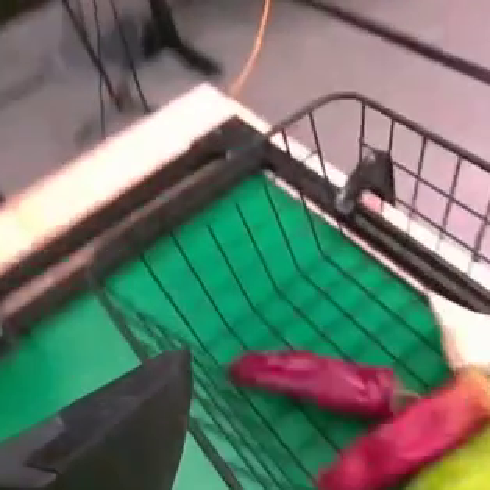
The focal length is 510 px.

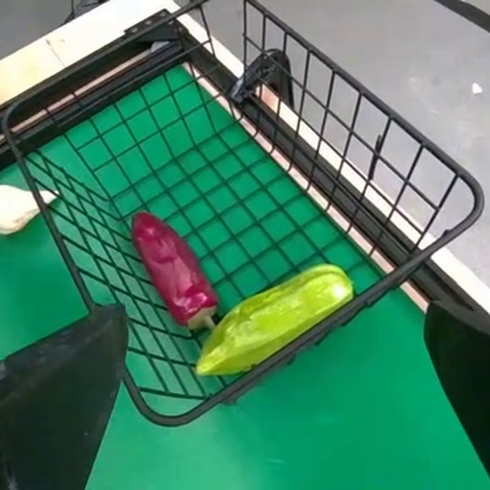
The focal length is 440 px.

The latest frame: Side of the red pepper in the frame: left.
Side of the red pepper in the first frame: right.
